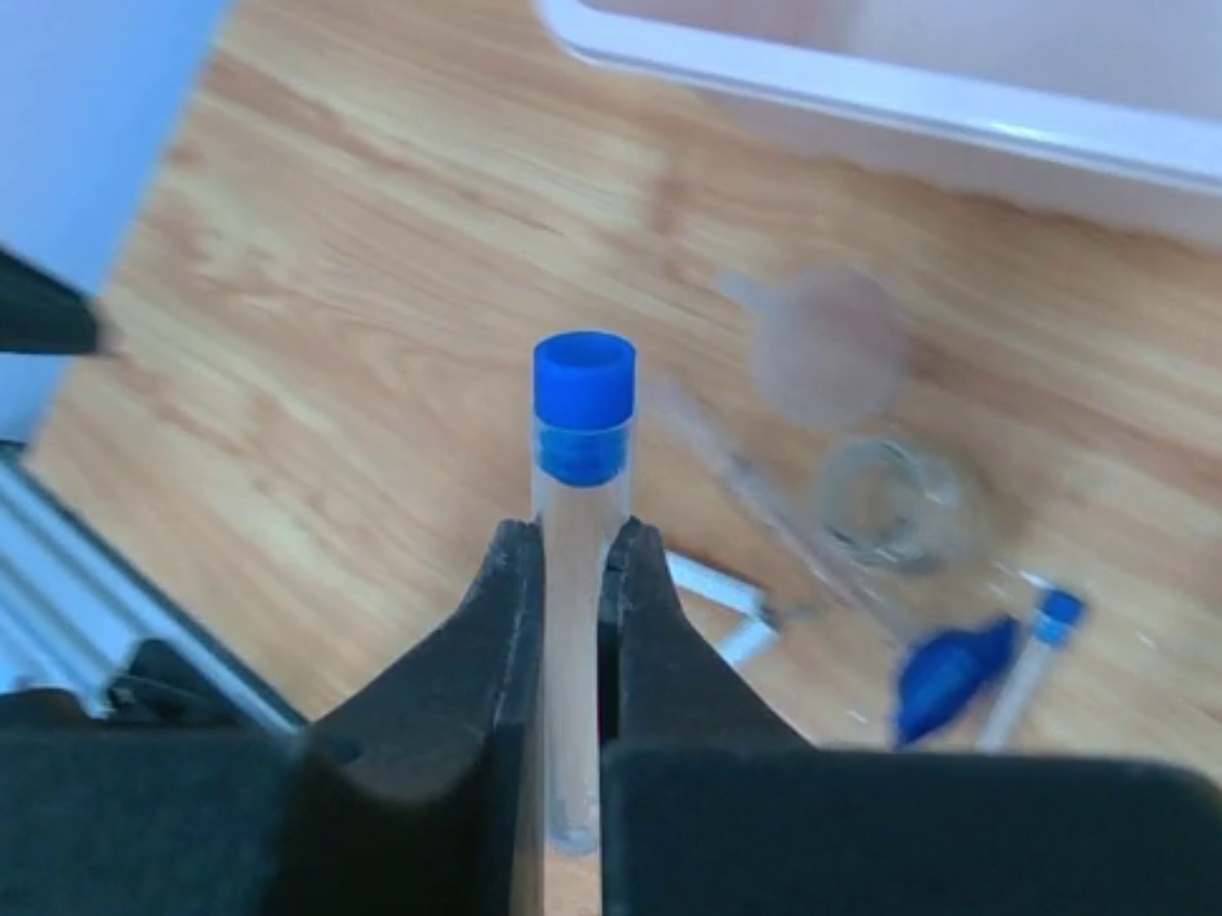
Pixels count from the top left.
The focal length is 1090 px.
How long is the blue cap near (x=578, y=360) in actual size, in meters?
0.02 meters
